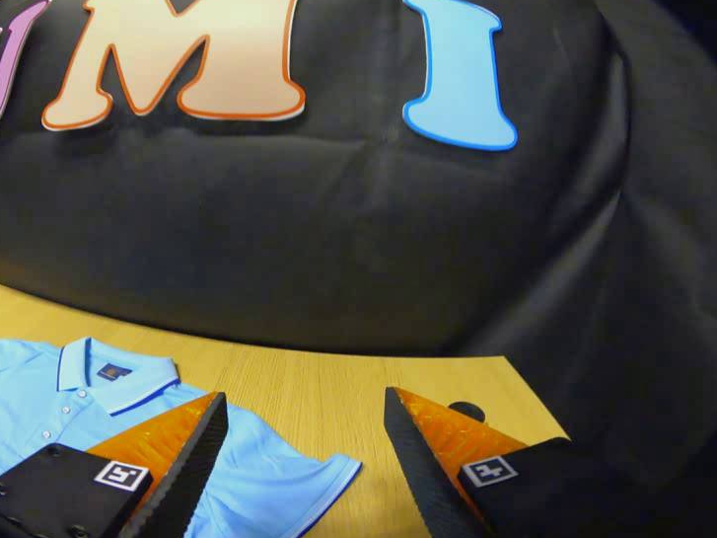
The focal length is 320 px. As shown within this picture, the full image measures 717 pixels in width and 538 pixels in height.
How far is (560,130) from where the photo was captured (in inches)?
14.64

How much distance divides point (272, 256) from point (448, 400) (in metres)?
0.306

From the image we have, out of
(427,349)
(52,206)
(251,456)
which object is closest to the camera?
(251,456)

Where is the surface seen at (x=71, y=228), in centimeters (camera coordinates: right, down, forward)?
(-39.1, -6.0, 29.6)

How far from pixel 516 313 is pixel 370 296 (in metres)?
0.274

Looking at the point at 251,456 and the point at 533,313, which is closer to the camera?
the point at 251,456

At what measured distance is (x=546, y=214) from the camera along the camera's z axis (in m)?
0.421

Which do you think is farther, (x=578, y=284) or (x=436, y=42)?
(x=578, y=284)

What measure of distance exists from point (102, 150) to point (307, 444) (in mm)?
452

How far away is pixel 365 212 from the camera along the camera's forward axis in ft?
1.196

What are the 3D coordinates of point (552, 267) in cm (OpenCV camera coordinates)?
(34.0, 0.0, 47.2)

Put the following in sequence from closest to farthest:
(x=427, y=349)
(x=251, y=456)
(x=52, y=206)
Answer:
(x=251, y=456), (x=52, y=206), (x=427, y=349)

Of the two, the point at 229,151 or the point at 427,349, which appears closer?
the point at 229,151

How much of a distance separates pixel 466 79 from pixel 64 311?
2.387ft

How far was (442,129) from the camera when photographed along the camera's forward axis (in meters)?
0.341

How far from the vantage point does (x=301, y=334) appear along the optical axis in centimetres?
42.6

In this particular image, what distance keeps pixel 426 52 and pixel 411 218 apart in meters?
0.250

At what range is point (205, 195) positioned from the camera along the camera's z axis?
1.055 feet

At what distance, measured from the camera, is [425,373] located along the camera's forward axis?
0.417 metres

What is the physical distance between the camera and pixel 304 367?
1.287 ft

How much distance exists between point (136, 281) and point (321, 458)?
0.344m

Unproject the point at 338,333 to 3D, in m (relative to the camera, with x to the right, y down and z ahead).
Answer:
(-0.026, 0.102, 0.434)

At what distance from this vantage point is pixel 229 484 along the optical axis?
7.80 inches
